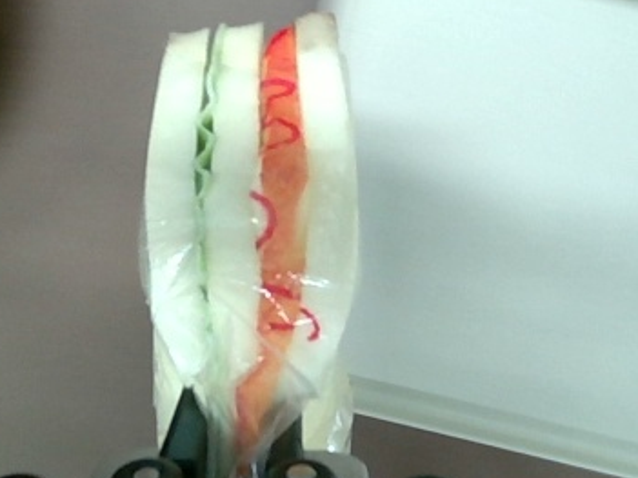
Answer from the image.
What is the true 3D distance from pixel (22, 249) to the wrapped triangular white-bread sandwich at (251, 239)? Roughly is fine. 31 cm.
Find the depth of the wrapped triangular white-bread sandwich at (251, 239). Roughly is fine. 15 cm.
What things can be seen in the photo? A wrapped sandwich, dark gripper fingers, and a white tray-like object on a grayish-brown surface.
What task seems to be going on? The gripper seems to be picking up or moving a packaged food item.
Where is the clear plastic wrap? Around the sandwich
